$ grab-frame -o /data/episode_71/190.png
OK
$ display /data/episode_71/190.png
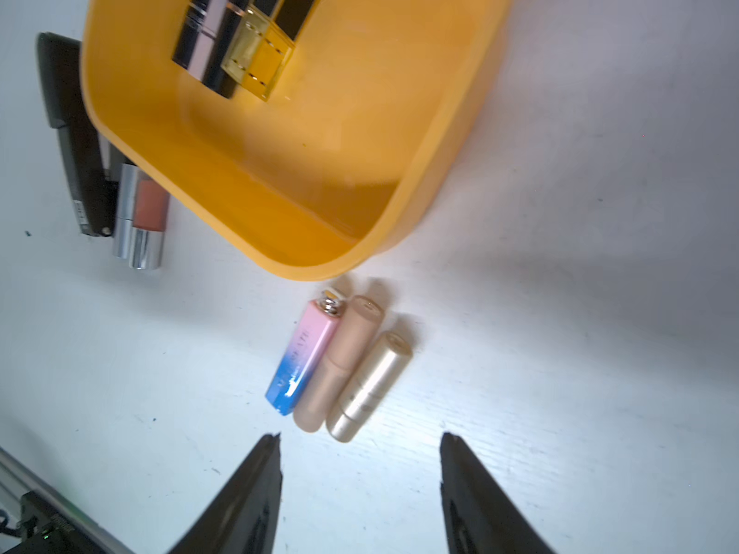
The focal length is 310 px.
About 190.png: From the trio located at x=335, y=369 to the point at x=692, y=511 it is 16.1 cm.
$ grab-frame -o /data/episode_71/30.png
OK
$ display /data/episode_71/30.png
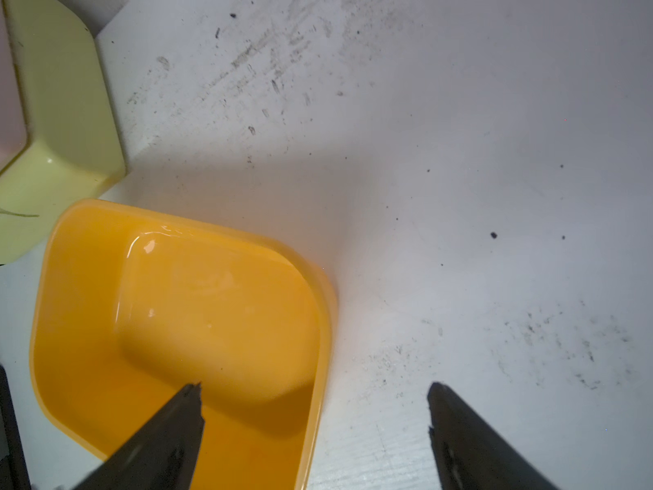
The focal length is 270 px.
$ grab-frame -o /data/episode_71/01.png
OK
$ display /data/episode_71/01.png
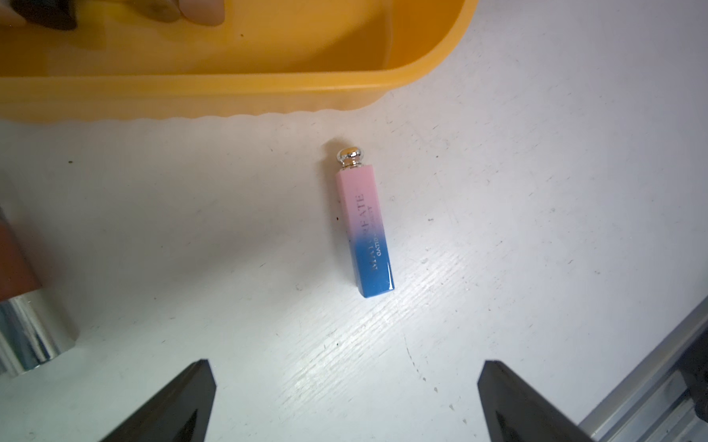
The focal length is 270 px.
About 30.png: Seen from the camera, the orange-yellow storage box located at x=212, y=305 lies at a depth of 23.4 cm.
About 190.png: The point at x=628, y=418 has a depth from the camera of 14.0 cm.
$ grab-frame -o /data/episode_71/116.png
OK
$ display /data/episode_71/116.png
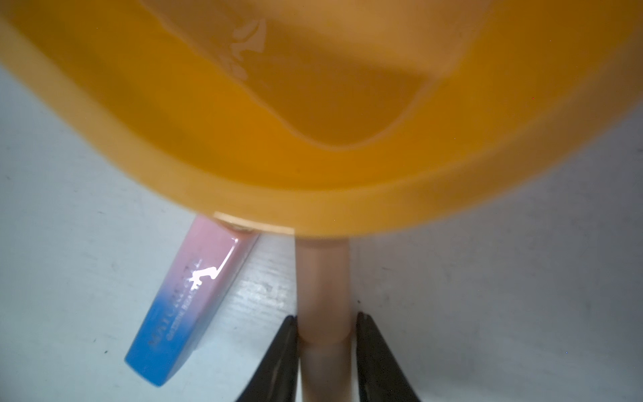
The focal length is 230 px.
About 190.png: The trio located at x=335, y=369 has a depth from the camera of 17.6 cm.
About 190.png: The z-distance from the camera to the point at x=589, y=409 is 14.5 cm.
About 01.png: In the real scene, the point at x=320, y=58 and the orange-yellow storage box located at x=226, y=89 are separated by 8.3 cm, point to point.
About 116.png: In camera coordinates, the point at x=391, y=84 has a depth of 8.3 cm.
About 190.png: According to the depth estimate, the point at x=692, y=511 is 13.3 cm from the camera.
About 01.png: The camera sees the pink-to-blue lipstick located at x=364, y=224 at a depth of 14.9 cm.
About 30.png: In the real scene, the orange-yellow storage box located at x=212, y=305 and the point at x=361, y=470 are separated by 16.4 cm, point to point.
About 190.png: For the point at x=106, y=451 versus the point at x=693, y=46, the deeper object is the point at x=106, y=451.
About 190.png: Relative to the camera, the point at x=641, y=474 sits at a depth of 13.9 cm.
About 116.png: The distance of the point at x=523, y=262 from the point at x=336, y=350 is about 7.8 cm.
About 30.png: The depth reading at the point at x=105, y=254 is 24.0 cm.
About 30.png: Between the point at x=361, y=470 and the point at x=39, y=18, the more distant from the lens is the point at x=39, y=18.
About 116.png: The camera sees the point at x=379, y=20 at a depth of 8.1 cm.
